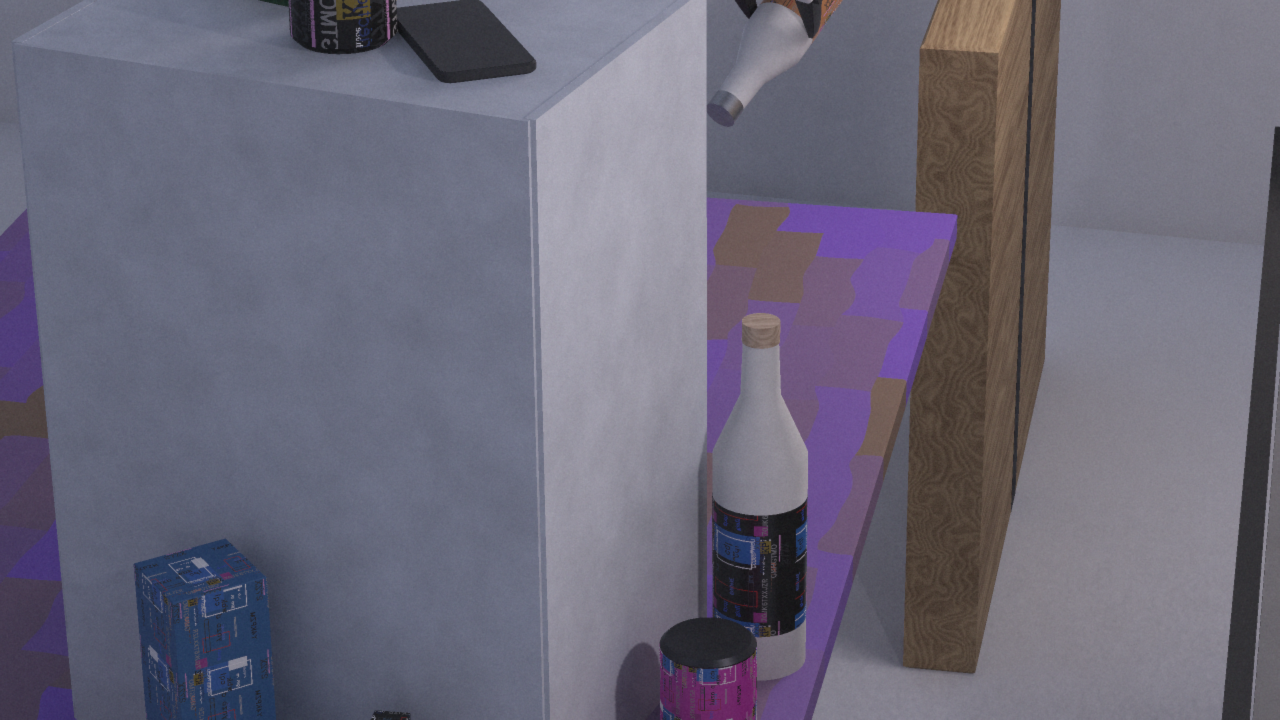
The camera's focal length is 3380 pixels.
the point at x=418, y=467 observed depth	244 cm
lens-to-bottle located at x=764, y=54 distance	308 cm
larger camera distance the point at x=826, y=679 or the phone located at x=463, y=41	the point at x=826, y=679
the point at x=868, y=554 distance from viewpoint	428 cm
depth order the point at x=714, y=254 vs the point at x=767, y=487 - farther	the point at x=714, y=254
depth diff the point at x=1153, y=591 - the point at x=135, y=278	172 cm
